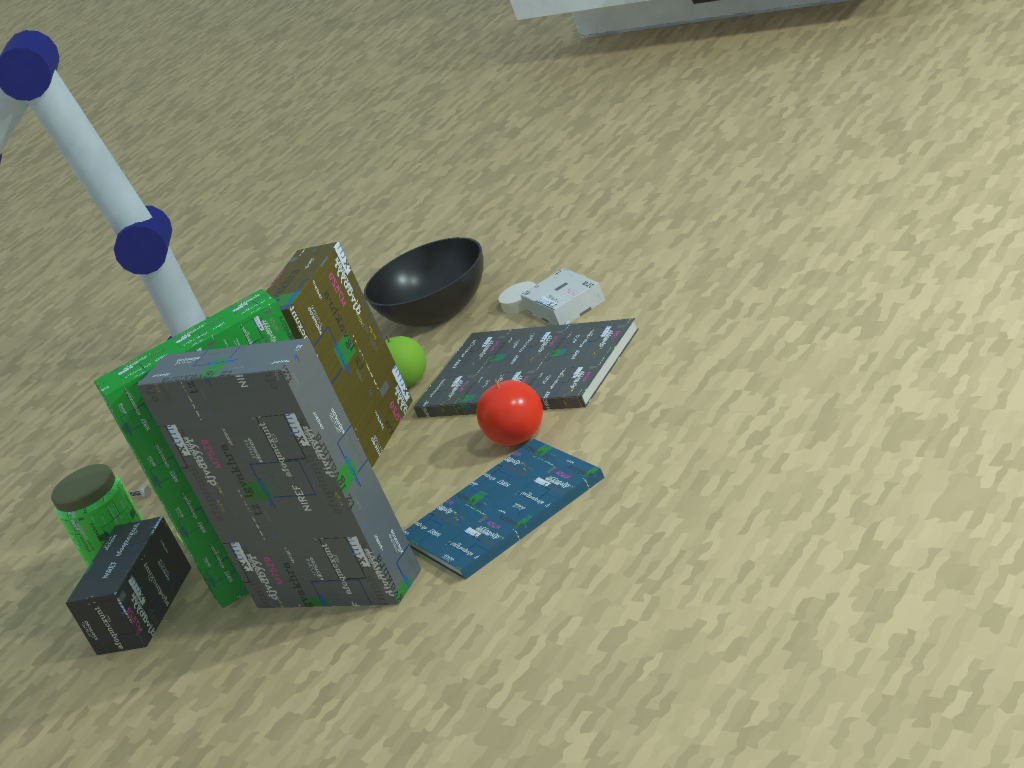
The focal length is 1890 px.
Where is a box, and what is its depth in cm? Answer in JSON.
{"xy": [129, 586], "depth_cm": 200.8}
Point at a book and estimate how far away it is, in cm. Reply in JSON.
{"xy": [532, 361], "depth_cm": 221.3}
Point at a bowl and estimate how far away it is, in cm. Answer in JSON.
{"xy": [425, 279], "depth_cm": 251.0}
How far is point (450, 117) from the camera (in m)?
3.08
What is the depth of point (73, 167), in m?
2.47
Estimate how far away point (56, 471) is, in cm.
248.1
